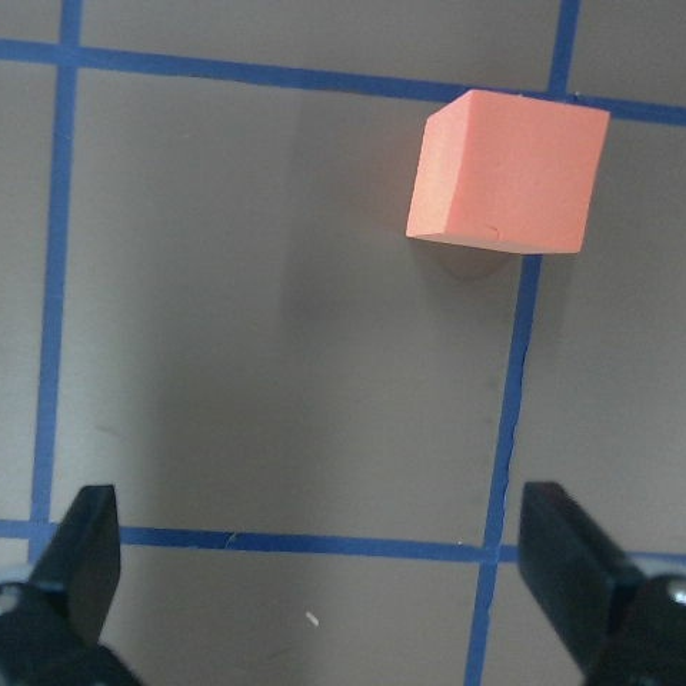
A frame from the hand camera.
What's the along-axis gap between the gripper tips and the orange block located at (506, 172)? Reply in plain English.
Answer: The orange block located at (506, 172) is 14.5cm ahead.
In this wrist-cam shot, is the orange block located at (506, 172) right of the fingers? (yes/no)
Answer: Yes.
What's the end-effector-frame vertical offset between the gripper's line and the orange block located at (506, 172)? Reply in plain English.
Answer: Estimate: 8.3cm up.
